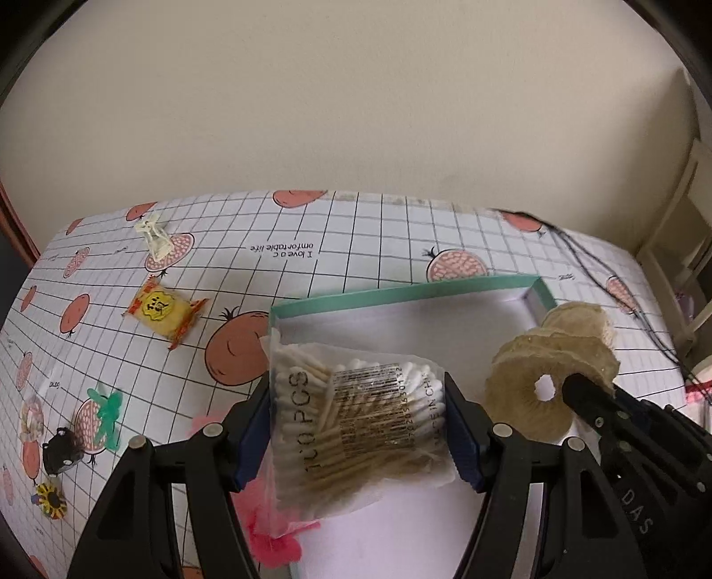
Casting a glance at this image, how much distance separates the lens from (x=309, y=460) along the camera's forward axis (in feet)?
0.304

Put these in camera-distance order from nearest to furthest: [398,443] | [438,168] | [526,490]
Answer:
[526,490] → [398,443] → [438,168]

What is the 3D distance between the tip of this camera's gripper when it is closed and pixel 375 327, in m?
0.081

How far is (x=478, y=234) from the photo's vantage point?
28.1cm

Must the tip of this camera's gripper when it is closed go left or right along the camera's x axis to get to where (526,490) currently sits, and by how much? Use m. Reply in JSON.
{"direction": "right", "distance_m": 0.044}

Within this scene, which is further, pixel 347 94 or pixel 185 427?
pixel 347 94

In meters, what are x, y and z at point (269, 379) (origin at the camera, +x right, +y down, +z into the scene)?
(-0.033, 0.028, 0.101)

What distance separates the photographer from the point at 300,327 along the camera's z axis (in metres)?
0.201

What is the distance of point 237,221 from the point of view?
0.296 m

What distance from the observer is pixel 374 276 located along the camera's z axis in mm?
244

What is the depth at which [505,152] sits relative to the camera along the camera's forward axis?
0.291m

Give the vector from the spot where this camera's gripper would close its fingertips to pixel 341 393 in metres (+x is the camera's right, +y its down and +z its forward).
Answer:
(-0.005, -0.003, -0.034)

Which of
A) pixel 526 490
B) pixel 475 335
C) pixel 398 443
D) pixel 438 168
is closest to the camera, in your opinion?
pixel 526 490

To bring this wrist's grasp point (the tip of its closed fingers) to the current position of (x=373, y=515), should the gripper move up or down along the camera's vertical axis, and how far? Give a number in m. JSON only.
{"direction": "down", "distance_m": 0.094}

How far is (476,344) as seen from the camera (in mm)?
200

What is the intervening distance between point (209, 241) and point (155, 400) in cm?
18.6

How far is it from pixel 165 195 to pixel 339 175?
332 millimetres

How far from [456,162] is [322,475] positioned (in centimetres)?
38.2

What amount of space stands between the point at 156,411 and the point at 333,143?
0.369 meters

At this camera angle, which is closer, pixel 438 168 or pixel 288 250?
pixel 288 250

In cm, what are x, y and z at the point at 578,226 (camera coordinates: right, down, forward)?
(38.7, -13.8, 34.2)

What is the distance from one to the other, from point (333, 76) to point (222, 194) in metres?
0.219

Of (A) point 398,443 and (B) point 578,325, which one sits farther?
(B) point 578,325

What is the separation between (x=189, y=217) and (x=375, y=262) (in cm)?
26.3

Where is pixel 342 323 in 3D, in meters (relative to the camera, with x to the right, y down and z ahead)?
(-0.009, 0.012, 0.206)

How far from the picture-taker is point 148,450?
59 millimetres

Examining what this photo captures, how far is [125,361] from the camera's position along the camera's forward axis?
18.9 cm
